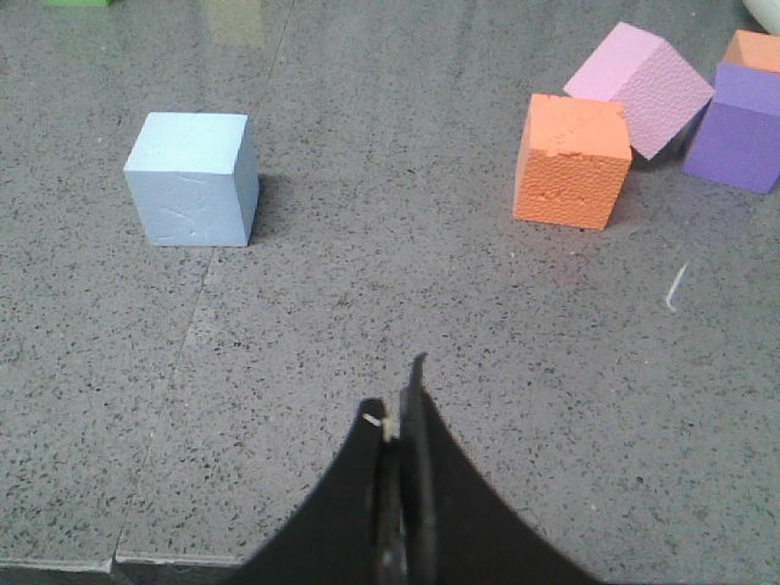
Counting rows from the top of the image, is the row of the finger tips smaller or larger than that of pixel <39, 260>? larger
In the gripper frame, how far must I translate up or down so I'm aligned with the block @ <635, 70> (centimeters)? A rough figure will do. up: 6
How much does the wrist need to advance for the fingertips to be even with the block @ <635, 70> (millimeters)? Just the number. 316
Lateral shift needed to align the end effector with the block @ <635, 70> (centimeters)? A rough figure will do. right: 16
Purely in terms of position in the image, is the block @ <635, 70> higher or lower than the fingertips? higher
